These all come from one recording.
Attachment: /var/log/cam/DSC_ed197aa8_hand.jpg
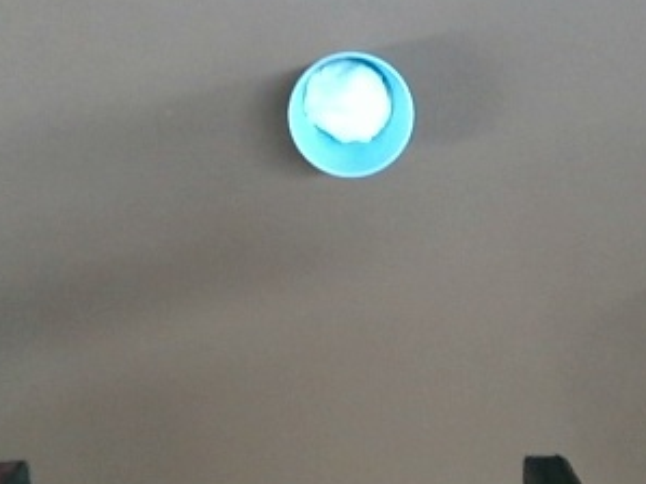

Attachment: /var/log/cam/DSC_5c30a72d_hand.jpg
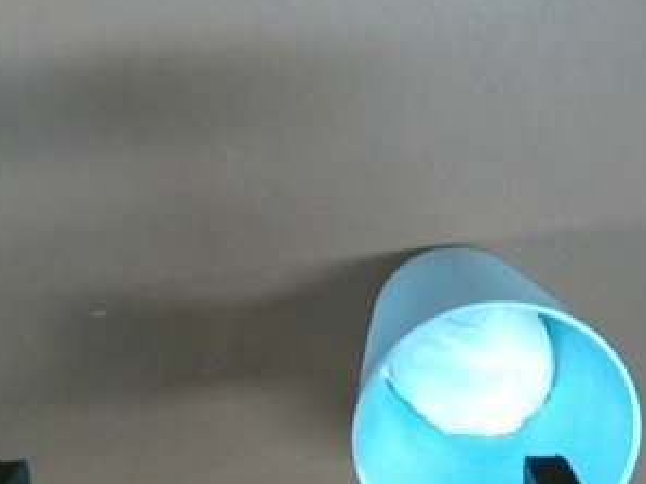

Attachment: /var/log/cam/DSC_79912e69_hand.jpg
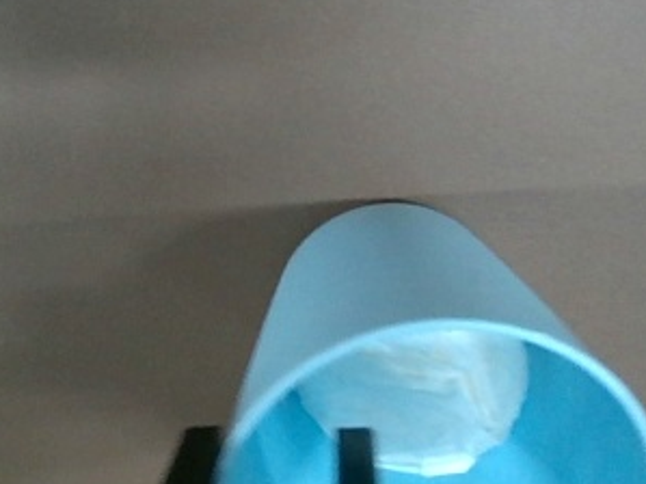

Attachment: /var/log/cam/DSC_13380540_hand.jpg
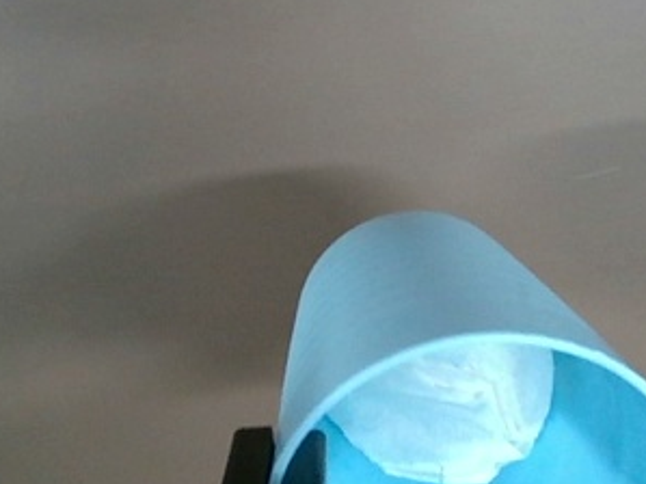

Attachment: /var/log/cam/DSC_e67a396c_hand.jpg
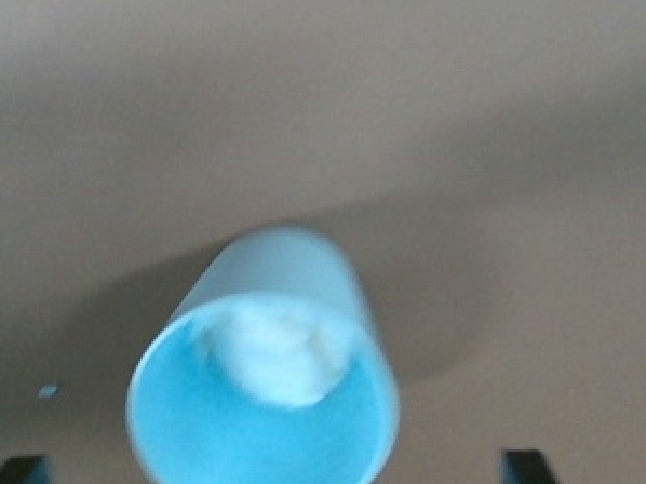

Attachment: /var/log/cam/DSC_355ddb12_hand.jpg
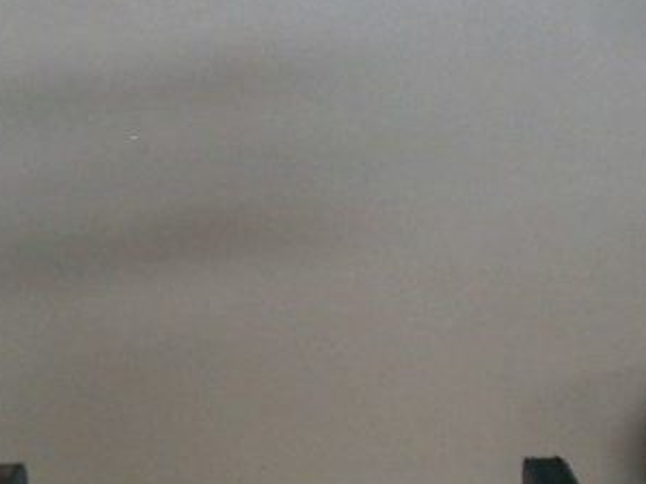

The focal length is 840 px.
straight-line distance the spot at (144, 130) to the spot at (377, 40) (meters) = 0.168
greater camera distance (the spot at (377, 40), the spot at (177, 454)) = spot at (177, 454)
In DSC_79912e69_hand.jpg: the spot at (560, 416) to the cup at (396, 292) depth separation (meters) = 0.035
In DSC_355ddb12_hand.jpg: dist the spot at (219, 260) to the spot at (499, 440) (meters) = 0.250
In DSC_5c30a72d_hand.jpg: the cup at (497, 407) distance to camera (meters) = 0.276
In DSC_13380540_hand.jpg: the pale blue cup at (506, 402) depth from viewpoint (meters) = 0.211
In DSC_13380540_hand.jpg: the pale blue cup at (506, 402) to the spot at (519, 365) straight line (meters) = 0.010
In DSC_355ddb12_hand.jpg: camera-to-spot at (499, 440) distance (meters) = 0.639
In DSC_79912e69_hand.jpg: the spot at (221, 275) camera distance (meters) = 0.214
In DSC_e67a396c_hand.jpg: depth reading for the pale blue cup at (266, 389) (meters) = 0.301
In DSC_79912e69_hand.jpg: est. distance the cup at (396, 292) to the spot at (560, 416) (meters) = 0.059
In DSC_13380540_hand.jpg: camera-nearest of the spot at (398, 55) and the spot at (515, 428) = spot at (515, 428)
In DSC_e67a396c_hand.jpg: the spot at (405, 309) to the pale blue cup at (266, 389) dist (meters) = 0.060
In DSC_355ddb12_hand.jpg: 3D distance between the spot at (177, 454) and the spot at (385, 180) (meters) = 0.260
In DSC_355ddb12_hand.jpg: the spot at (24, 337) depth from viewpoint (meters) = 0.611
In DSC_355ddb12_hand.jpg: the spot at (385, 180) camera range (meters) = 0.572
